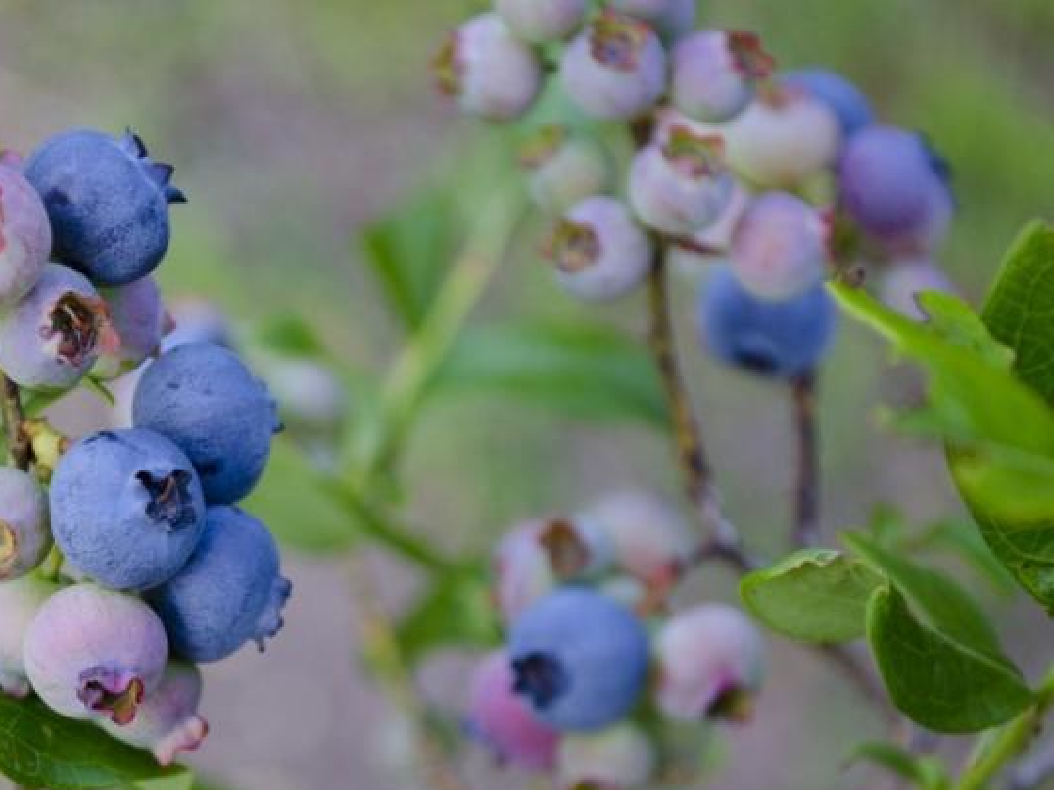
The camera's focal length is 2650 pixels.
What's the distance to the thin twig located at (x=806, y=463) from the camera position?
Looking through the camera, the thin twig located at (x=806, y=463) is about 304 millimeters away.
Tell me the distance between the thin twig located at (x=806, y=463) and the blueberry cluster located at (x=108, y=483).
The thin twig located at (x=806, y=463) and the blueberry cluster located at (x=108, y=483) sit about 119 millimeters from each other.
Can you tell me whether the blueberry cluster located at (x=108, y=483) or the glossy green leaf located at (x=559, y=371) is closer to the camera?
Comparing how far the blueberry cluster located at (x=108, y=483) and the glossy green leaf located at (x=559, y=371) are from the camera, the nearer is the blueberry cluster.
